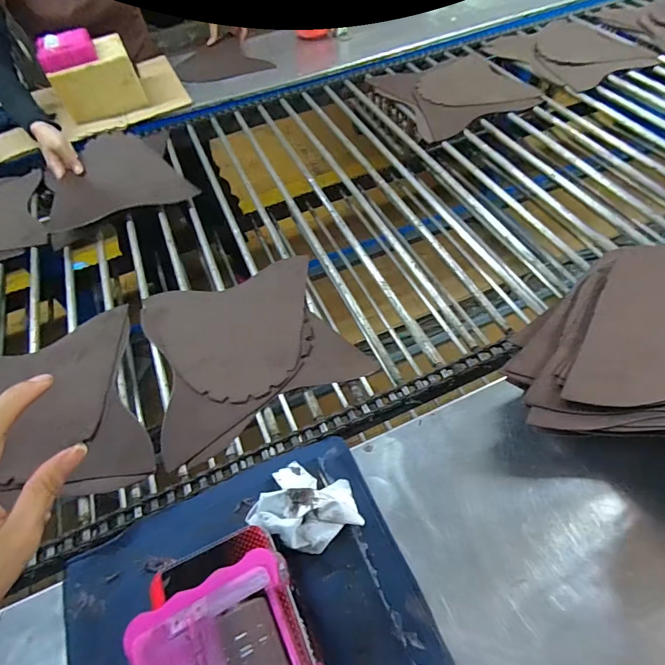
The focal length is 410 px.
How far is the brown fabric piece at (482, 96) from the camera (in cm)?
92.5
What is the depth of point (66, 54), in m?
0.845
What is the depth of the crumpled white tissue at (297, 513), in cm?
41.0
